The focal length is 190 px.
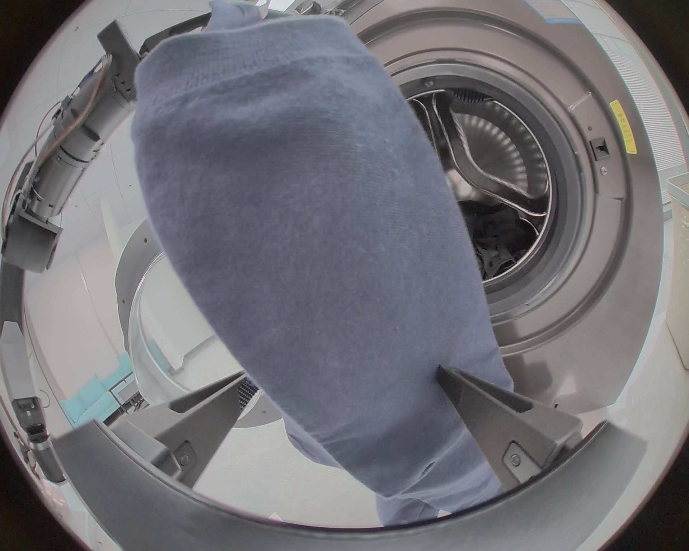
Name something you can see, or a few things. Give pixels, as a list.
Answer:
- cloth [323, 236]
- drum [495, 236]

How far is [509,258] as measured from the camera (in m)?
0.252

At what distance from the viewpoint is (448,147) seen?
342 millimetres

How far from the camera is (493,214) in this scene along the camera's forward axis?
32.9cm

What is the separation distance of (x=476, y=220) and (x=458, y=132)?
0.686ft

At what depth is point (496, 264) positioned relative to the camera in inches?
10.52

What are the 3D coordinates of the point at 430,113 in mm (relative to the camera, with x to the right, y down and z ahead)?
(203, -391, 336)

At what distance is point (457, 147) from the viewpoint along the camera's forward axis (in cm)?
33.1

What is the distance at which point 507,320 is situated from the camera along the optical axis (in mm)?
194

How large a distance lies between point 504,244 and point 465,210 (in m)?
0.148

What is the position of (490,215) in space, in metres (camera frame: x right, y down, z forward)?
(0.318, -0.133, 0.335)

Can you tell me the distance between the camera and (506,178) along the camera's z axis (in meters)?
0.305

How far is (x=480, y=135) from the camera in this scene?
11.79 inches
